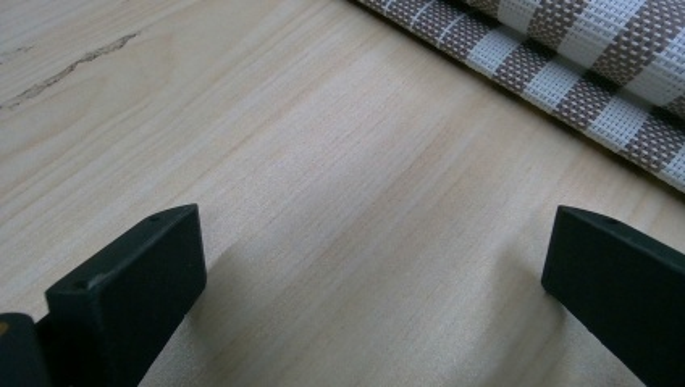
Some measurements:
The surface at (454, 70) to the surface at (563, 41), how far? Roughly is fine. Reply in plain English. -> Just about 0.04 m.
Which is the far one, the surface at (679, 226) or the surface at (194, 23)? Reply in plain English. -> The surface at (194, 23) is more distant.
Depth comparison between the surface at (563, 41) and the surface at (454, 70): which is farther? Reply in plain English. -> The surface at (454, 70) lies farther out.
Could you estimate how far the surface at (215, 33) is from the camera? Roughly is fine. Reply in plain English. -> Approximately 0.14 m.
Now determine: the surface at (378, 63) or the surface at (212, 200), which is farther from the camera? Reply in plain English. -> The surface at (378, 63), I'd say.
Estimate the true distance between the surface at (212, 200) and the surface at (679, 226). Roughly is fine. Reply in plain English. -> 0.14 m or so.
